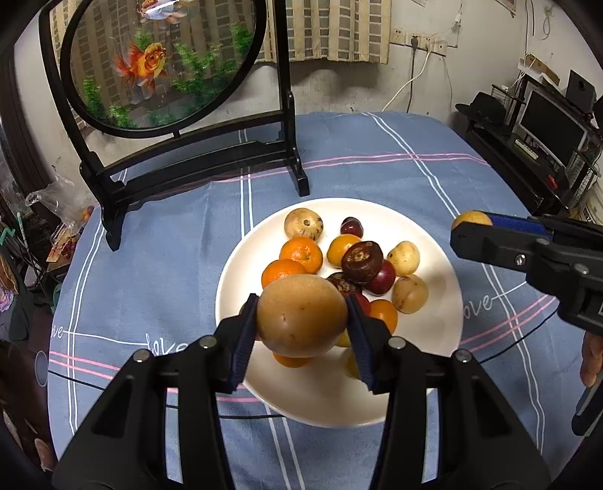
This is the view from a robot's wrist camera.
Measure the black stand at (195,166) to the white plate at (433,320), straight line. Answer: 15.5 inches
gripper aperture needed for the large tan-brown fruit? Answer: 1.7 inches
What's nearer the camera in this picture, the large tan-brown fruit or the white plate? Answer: The large tan-brown fruit
